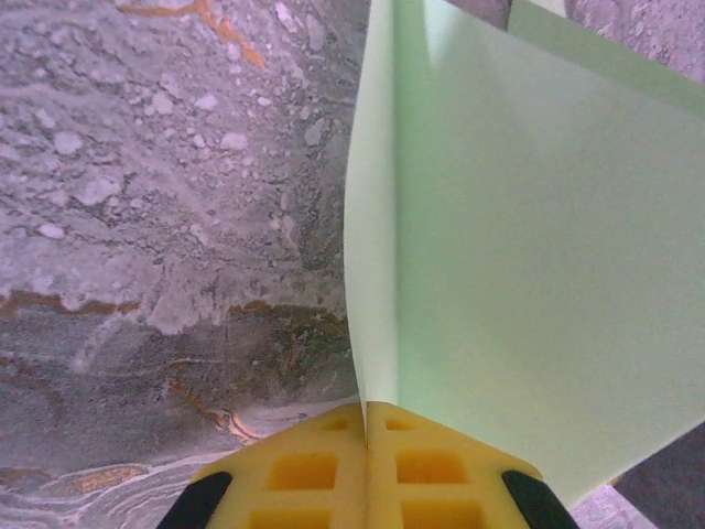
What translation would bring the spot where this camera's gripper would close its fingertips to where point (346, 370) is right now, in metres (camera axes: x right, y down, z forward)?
(-0.004, -0.009, 0.016)

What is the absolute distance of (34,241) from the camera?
6.4 centimetres

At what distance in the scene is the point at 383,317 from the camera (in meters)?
0.108

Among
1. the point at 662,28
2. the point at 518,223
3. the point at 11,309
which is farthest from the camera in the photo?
the point at 662,28

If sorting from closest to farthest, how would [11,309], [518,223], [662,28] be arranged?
[11,309]
[518,223]
[662,28]

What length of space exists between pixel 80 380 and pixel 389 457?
0.054 metres

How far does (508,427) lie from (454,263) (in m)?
0.043

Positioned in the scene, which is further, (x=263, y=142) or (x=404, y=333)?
(x=404, y=333)

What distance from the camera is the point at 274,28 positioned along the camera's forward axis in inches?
2.85

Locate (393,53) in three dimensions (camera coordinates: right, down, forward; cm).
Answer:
(0.7, -4.3, 8.7)

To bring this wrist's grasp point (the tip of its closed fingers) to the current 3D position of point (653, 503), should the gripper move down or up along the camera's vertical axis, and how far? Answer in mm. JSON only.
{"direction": "down", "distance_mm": 25}

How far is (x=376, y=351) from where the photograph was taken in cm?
10.8

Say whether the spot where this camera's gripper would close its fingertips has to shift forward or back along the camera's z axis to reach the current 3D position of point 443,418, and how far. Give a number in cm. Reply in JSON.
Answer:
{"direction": "forward", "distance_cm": 2.0}

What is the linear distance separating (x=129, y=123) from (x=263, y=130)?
0.85 inches

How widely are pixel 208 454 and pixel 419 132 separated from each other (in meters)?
0.084

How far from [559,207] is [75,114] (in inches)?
3.54

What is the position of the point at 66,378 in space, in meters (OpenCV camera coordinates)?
(-0.050, 0.019, 0.073)

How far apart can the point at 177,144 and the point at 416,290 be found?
0.063 m

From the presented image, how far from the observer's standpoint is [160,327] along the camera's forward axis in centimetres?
7.9

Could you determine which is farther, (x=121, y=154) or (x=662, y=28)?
(x=662, y=28)

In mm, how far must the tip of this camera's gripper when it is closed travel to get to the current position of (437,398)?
28

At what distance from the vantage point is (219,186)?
0.076 meters

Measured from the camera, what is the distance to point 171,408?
0.085 metres

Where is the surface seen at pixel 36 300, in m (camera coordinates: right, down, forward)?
(-0.050, 0.005, 0.067)

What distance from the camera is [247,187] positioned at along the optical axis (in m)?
0.079

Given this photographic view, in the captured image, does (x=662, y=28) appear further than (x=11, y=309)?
Yes

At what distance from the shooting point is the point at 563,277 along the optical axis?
0.311 feet
